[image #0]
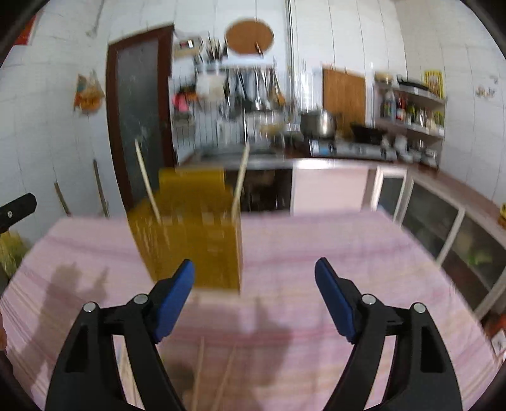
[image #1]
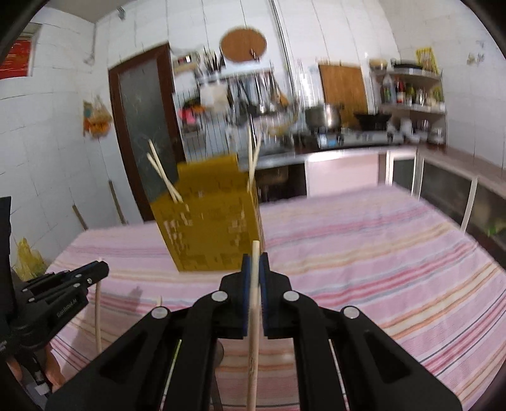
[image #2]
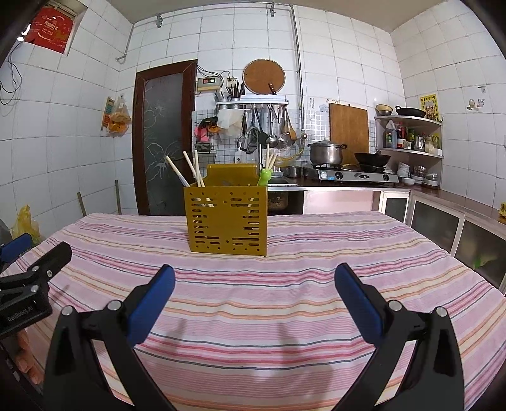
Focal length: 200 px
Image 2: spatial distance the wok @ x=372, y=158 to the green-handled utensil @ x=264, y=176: 130.2 cm.
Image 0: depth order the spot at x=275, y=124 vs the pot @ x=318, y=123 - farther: The spot at x=275, y=124.
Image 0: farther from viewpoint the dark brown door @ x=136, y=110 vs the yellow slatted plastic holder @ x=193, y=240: The dark brown door.
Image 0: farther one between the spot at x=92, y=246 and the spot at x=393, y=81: The spot at x=393, y=81.
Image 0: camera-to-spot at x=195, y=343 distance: 19.3 cm.
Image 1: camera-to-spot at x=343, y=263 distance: 25.9 cm.
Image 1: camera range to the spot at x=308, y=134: 117.6 cm.
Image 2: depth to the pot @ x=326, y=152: 122.1 cm.
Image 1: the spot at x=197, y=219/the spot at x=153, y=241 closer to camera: The spot at x=197, y=219.
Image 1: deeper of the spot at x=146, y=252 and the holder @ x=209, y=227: The spot at x=146, y=252.
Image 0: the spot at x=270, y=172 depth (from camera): 108.7 cm.
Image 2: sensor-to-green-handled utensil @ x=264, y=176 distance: 32.5 cm.
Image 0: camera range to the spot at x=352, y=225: 41.0 cm.
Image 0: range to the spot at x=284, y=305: 24.9 cm.
